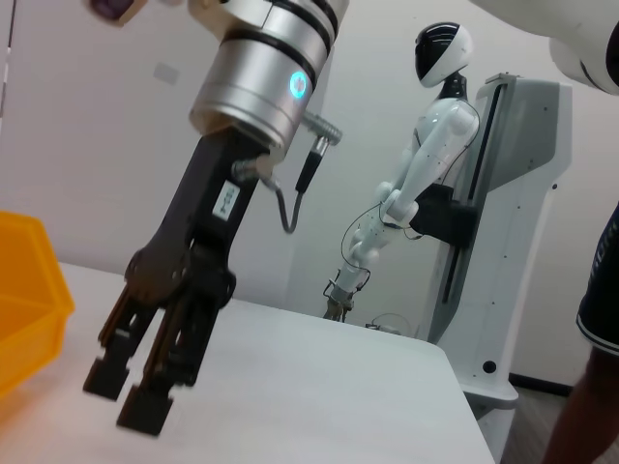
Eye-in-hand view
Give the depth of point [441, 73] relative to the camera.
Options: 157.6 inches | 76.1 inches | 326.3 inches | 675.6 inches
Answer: 76.1 inches
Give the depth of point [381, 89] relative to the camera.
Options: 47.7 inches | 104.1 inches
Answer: 104.1 inches
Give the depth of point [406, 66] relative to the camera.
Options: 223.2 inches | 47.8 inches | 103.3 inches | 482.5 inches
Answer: 103.3 inches
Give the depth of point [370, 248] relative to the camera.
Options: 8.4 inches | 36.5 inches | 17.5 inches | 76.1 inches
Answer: 76.1 inches
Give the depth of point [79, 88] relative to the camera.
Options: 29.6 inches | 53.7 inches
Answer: 29.6 inches
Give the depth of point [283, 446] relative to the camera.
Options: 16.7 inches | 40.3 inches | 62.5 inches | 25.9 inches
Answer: 16.7 inches
